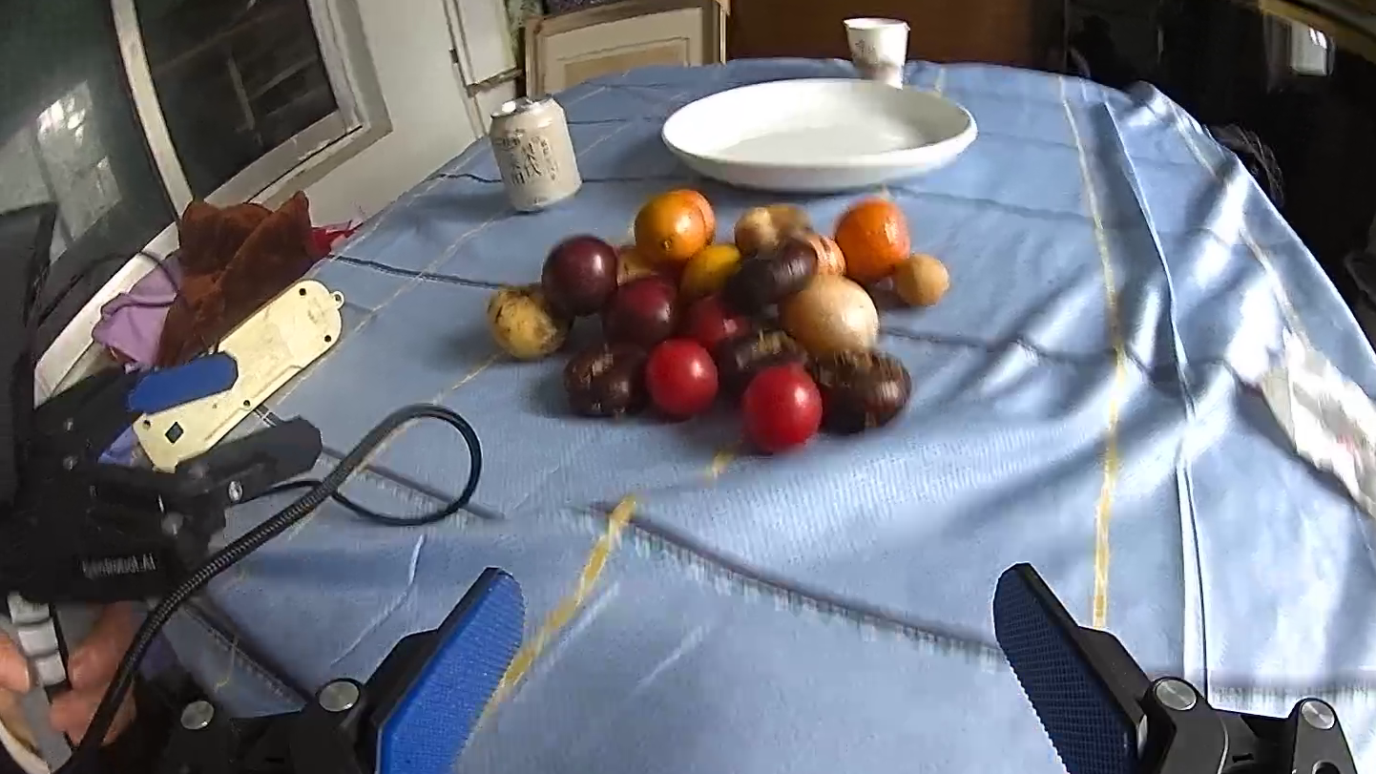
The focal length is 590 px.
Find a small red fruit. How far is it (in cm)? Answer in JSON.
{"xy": [781, 404], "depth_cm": 21.4}
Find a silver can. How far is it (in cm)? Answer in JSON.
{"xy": [531, 145], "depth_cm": 40.3}
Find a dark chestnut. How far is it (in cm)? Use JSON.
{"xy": [606, 378], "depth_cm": 24.3}
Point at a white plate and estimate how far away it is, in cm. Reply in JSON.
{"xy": [792, 132], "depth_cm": 49.5}
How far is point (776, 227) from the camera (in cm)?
31.6
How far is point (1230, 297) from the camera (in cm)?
27.1
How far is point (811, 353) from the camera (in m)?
0.259
